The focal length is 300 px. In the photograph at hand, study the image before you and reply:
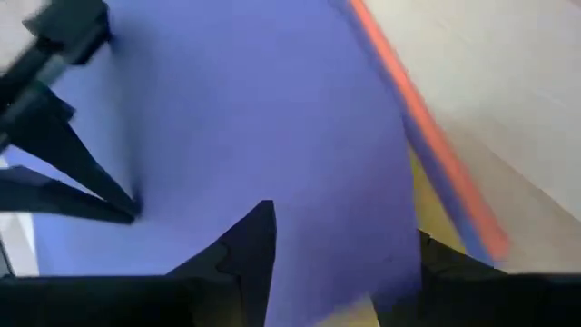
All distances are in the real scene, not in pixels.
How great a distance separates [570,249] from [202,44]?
178mm

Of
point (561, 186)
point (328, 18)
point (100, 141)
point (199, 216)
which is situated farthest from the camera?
point (100, 141)

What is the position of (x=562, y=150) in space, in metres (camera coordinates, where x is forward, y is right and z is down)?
(0.090, 0.084, -0.004)

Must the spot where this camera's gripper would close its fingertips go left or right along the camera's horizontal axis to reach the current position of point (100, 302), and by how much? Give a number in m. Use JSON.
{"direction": "left", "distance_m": 0.033}

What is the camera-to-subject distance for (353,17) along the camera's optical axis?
0.402 ft

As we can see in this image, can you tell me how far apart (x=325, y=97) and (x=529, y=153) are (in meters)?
0.075

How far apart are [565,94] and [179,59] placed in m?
0.175

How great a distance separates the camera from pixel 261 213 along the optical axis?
9.1 cm

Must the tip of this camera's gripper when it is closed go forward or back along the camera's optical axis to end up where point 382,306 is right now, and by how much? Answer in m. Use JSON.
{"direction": "back", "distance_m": 0.029}

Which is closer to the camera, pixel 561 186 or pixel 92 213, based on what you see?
pixel 561 186

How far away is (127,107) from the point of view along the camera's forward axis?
19.7 centimetres

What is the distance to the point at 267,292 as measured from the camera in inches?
3.37

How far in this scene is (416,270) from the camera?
6.4 centimetres

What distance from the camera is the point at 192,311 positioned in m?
0.035

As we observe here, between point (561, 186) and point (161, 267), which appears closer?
point (561, 186)

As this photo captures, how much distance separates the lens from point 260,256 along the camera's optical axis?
2.86 inches

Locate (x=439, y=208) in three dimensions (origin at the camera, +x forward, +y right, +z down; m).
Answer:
(0.107, 0.055, 0.016)

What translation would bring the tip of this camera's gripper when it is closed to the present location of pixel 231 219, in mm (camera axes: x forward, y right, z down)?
(45, -40, 10)

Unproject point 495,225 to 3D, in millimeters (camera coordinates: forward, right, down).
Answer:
(98, 69, 20)

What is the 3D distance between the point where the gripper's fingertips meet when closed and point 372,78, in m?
0.059

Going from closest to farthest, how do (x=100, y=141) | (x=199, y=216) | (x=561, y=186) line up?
(x=561, y=186) < (x=199, y=216) < (x=100, y=141)

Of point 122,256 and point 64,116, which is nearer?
point 64,116

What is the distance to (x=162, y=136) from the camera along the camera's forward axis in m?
0.179

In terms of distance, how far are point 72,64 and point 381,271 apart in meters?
0.200

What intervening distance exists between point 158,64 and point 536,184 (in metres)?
0.194

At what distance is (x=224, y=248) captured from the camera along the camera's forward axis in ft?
0.221

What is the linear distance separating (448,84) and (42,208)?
8.02 inches
